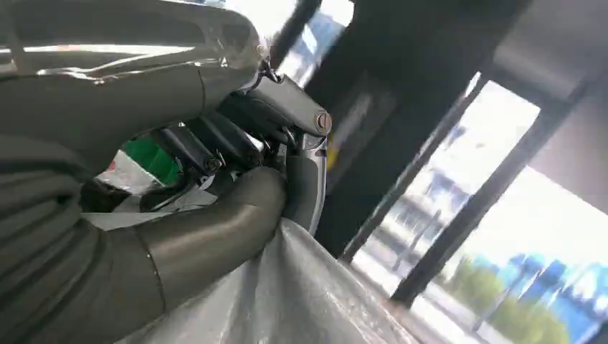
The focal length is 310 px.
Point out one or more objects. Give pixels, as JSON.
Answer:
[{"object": "grey bag", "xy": [287, 301]}]

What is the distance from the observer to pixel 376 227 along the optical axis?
0.28 meters

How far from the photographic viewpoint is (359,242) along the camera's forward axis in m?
0.28
